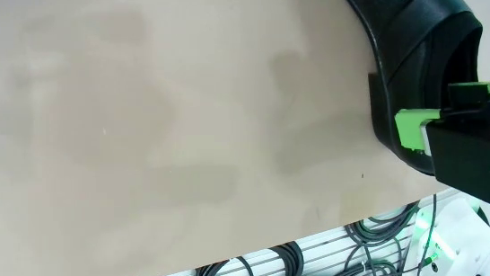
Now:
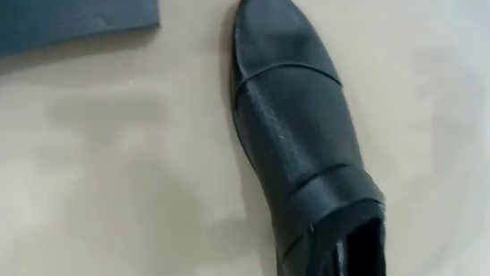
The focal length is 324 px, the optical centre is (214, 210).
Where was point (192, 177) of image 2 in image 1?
[286, 5]
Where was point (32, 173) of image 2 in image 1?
[109, 18]
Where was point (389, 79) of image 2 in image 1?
out of view
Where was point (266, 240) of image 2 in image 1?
[358, 69]
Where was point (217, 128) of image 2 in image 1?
out of view
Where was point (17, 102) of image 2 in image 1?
out of view
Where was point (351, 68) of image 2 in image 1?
out of view
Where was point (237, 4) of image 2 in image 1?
out of view
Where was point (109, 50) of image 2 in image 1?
out of view
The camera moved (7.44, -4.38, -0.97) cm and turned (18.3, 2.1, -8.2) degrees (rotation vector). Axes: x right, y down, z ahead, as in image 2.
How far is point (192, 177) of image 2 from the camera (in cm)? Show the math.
Match in image 1: (286, 5)
Lens distortion: too large to triangulate
Depth by eye ≈ 23.9 cm
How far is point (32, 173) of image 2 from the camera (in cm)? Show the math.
Match in image 1: (109, 18)
Lens distortion: too large to triangulate
Depth by eye ≈ 21.4 cm
